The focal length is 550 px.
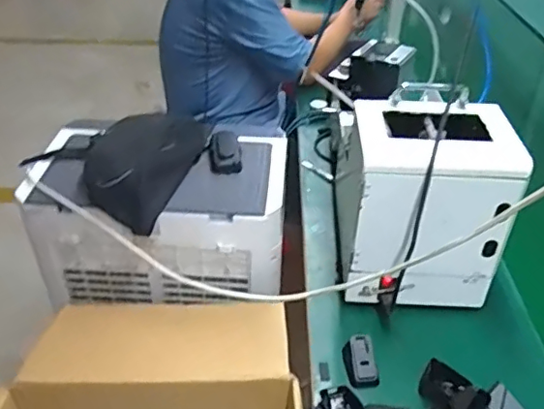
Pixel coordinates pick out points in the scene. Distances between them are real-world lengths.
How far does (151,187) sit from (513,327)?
1.998 feet

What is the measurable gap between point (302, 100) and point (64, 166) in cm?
75.3

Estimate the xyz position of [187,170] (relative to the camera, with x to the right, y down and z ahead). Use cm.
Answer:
(-14.4, -5.8, 93.7)

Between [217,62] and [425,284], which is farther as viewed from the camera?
[217,62]

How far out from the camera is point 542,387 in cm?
79.9

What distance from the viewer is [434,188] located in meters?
0.748

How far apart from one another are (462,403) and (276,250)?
378 mm

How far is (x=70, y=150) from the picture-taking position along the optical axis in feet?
3.271

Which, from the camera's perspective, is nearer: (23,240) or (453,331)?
(453,331)

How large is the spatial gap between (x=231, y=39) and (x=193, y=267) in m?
0.756

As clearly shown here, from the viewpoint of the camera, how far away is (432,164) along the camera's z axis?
734 millimetres

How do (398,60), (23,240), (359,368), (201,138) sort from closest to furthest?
(359,368), (201,138), (398,60), (23,240)

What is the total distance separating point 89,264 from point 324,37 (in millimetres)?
901

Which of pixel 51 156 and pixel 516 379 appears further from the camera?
pixel 51 156

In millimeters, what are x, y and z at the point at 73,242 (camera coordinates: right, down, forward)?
(-333, 64, 925)

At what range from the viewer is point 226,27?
57.23 inches

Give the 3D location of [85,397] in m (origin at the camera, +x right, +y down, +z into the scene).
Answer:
(-0.245, 0.254, 0.728)

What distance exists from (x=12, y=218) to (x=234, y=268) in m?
1.454

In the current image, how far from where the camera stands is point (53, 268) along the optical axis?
952mm

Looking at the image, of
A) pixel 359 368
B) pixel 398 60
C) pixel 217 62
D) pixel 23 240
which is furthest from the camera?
pixel 23 240

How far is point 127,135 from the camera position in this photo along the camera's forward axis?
0.950 meters

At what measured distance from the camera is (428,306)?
0.891m

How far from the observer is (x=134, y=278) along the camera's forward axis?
0.988 meters
